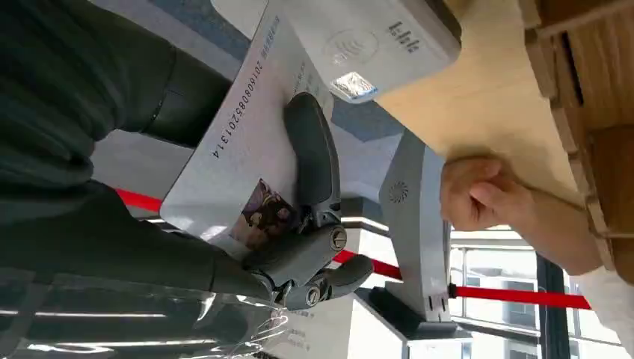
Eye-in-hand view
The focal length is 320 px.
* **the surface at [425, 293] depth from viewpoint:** 113.6cm
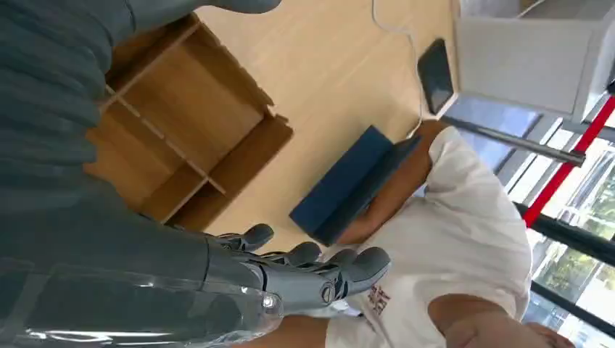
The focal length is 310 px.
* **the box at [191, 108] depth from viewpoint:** 32.7cm
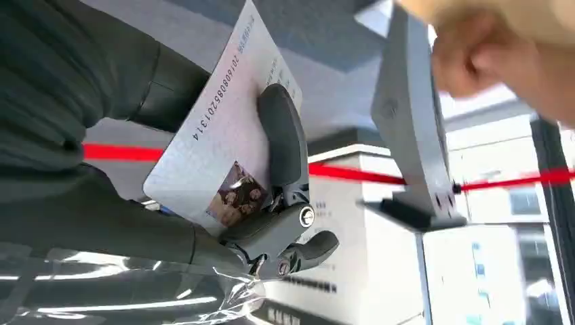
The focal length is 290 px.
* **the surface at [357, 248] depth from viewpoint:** 313.0cm
